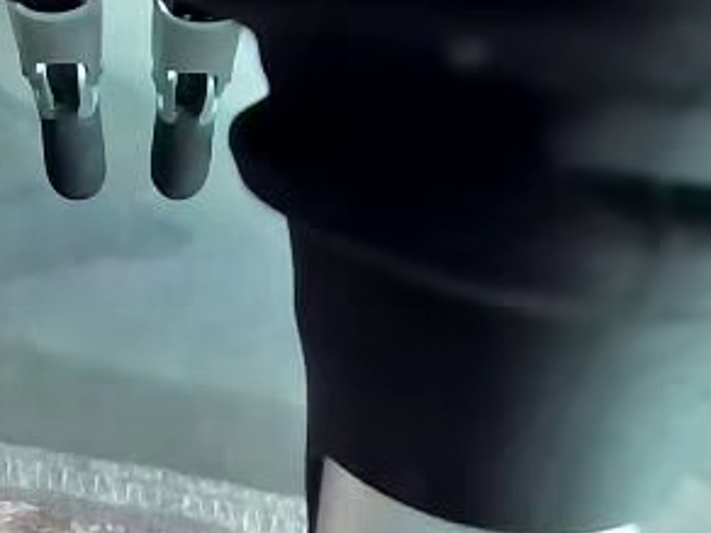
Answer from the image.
The camera is separated from the point at 398,283 by 2.6 inches.
From the viewpoint of this photo, the point at 478,300 is 2.5 inches away.
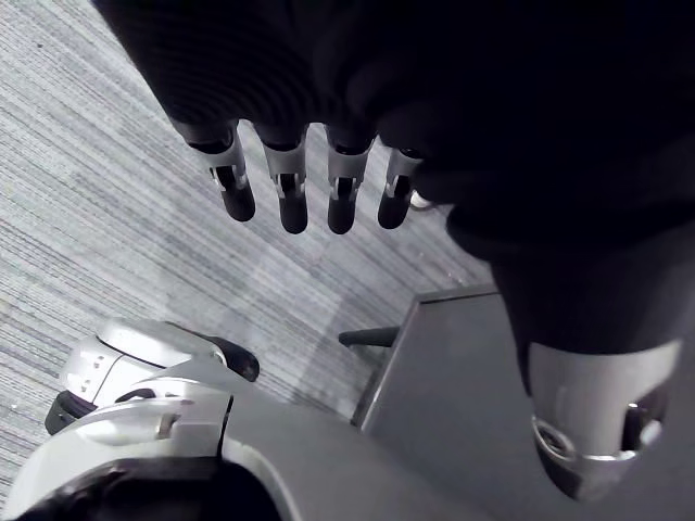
The camera is separated from the point at 528,334 by 2.4 inches.
From the viewpoint of this photo, the point at 327,304 is 24.9 inches away.
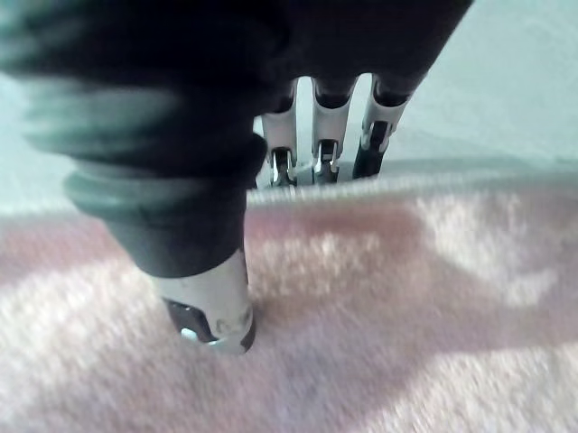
The camera is separated from the point at 211,340 by 3.2 inches.
From the viewpoint of this photo, the point at 208,304 is 2.9 inches away.
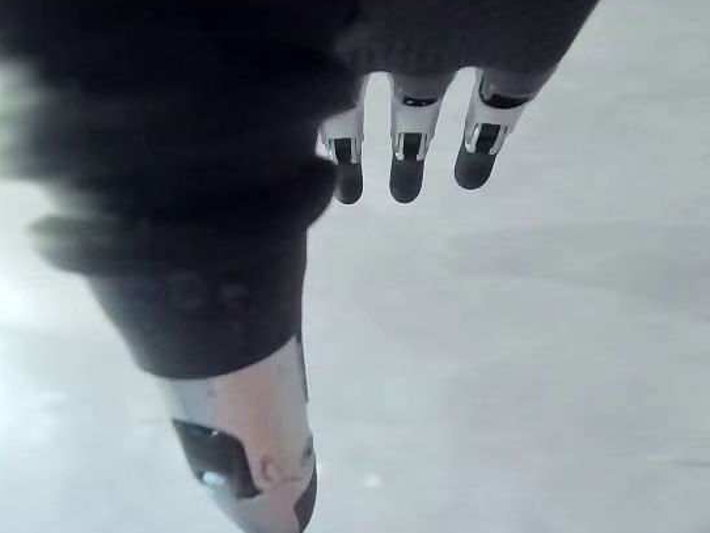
The camera is separated from the point at 514,55 by 2.9 inches.
From the viewpoint of this photo, the point at 308,58 is 2.0 inches away.
